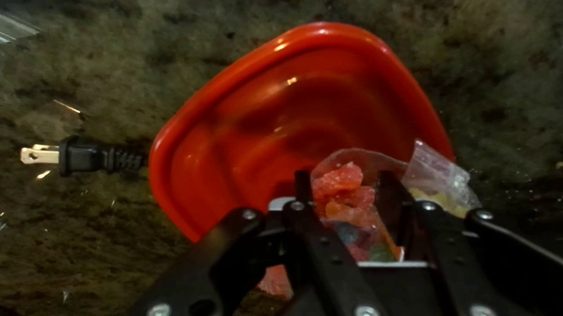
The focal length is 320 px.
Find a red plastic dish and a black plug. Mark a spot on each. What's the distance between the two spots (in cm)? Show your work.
Red plastic dish: at (246, 110), depth ≈ 16.4 cm
Black plug: at (84, 156), depth ≈ 16.4 cm
Offset across the image ≈ 8.6 cm
Depth offset = 16.4 - 16.4 = 0.0 cm
Total distance = √(offset across the image² + depth offset²) = √(8.6² + 0.0²) = 8.6 cm
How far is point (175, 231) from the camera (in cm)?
21.7
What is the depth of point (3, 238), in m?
0.220
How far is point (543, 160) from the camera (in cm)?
18.9
